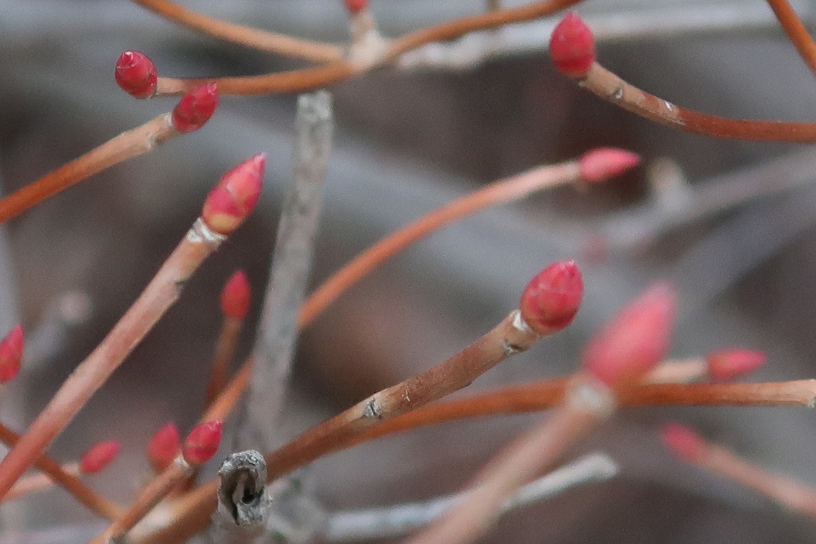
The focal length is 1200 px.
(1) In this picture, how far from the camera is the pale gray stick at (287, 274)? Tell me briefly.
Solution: Roughly 16.1 cm from the viewpoint.
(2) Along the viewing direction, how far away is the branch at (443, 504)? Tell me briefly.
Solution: The depth is 18.2 cm.
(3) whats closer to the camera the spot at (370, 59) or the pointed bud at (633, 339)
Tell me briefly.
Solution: Should be the pointed bud at (633, 339).
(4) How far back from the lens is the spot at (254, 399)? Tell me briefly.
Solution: 16.4 cm.
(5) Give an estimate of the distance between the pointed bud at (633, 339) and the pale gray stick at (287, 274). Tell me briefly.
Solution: Roughly 6.5 cm in a straight line.
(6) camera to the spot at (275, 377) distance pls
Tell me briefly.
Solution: 16.3 cm, roughly.
